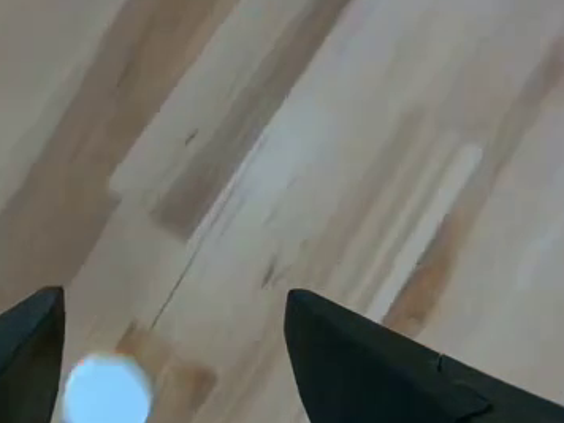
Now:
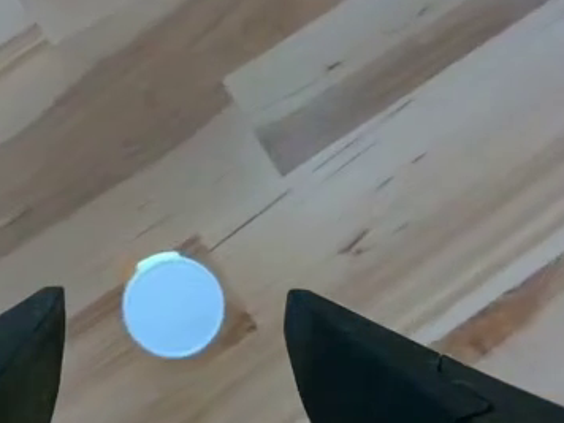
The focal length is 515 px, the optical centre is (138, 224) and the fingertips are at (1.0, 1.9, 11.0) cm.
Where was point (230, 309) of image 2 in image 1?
[184, 375]
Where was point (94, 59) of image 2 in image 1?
out of view
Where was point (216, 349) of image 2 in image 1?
[187, 413]
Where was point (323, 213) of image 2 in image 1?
[233, 259]
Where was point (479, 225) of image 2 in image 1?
[369, 215]
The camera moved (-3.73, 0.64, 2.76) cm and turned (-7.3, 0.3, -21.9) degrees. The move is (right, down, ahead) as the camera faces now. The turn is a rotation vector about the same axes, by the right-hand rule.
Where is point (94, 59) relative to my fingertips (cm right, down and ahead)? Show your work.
In image 1: out of view, so can't triangulate
Estimated depth ≈ 20.5 cm
Right of the camera = (x - centre x) * depth / focal length = (94 - 138) * 20.5 / 515 = -1.8 cm
Down from the camera = (y - centre y) * depth / focal length = (59 - 224) * 20.5 / 515 = -6.6 cm
From the fingertips = (right, down, depth) - fingertips = (-1.8, -6.6, 20.5) - (1.0, 1.9, 11.0) = (-2.8, -8.5, 9.5) cm
Between the fingers? no
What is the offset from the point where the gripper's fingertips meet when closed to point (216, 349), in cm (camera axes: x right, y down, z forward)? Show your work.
In image 1: (187, 413)
Lens distortion: small
Without the rotation = (187, 413) rotated by (7.3, -0.3, 21.9) degrees = (123, 347)
Parallax in x = 123 - 216 = -93 px
Pixels from centre = 123 - 138 = -15 px
Depth = (focal length * move right - pixels from centre * move ahead) / parallax = (515 * (-3.73) - (-15) * 2.76) / (-93) = (-1920.95 - (-41.4)) / (-93) = -1879.55 / (-93) = 20.2 cm
Right of the camera = (x - centre x) * depth / focal length = (216 - 138) * 20.2 / 515 = 3.1 cm
Down from the camera = (y - centre y) * depth / focal length = (349 - 224) * 20.2 / 515 = 4.9 cm
From the fingertips = (right, down, depth) - fingertips = (3.1, 4.9, 20.2) - (1.0, 1.9, 11.0) = (2.1, 3.0, 9.2) cm
Between the fingers? no
